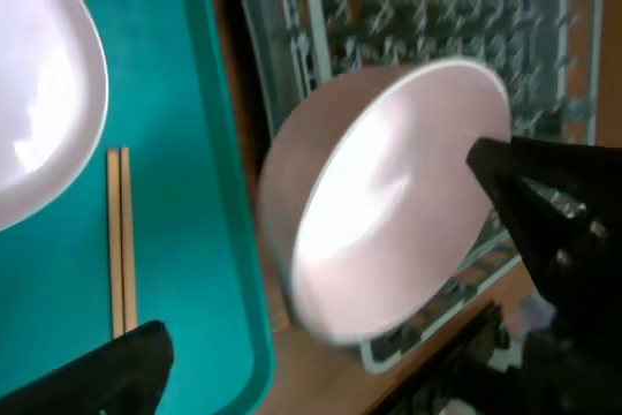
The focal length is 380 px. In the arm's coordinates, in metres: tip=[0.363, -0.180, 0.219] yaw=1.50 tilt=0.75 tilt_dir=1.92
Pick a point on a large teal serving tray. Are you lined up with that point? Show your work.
Large teal serving tray: pixel (43, 259)
Going straight down, the gripper lands at: (140, 213)
Offset right in the picture ≈ -0.057 m
Offset up in the picture ≈ -0.023 m
Picture right, in the arm's axes = (cos(yaw), sin(yaw)) = (cos(1.50), sin(1.50)) = (0.071, 0.997)
Picture up, in the arm's axes = (-sin(yaw), cos(yaw)) = (-0.997, 0.071)
Move = offset right × picture right + offset up × picture up = -0.057 × (0.071, 0.997) + (-0.023) × (-0.997, 0.071) = (0.019, -0.058) m
Goal = tip + move = (0.363, -0.180) + (0.019, -0.058) = (0.382, -0.238) m
Distance to move = √(0.019² + (-0.058)²) = 0.061 m
Lined up (within 0.02 m)? 0.061 ≥ 0.02, so no
